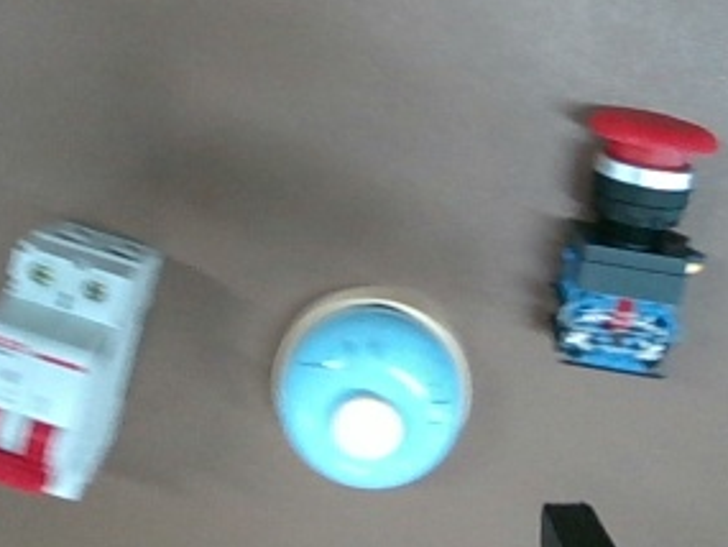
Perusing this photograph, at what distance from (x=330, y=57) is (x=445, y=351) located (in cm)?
10.1

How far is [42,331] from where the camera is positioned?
0.286 meters

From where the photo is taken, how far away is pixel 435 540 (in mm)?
362

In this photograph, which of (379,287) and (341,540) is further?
(341,540)

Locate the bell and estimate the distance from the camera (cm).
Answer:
(369,389), 30.5 cm

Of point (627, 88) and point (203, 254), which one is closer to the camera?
point (627, 88)

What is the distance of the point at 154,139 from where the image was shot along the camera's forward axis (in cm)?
32.6

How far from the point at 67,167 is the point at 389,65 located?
0.114 m

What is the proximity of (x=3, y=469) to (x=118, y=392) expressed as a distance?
0.180ft

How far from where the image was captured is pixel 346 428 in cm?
30.8

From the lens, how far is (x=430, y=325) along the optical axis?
0.331 metres

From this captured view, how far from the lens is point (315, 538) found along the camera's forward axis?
36.4cm

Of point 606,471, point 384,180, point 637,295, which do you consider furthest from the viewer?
point 606,471

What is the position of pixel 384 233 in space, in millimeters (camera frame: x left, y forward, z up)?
(-6, 332, 14)

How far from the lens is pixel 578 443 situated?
13.76 inches

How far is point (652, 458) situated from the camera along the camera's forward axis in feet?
1.147

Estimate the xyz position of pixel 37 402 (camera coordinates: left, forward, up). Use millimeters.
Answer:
(93, 283, -36)

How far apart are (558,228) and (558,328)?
0.108 feet
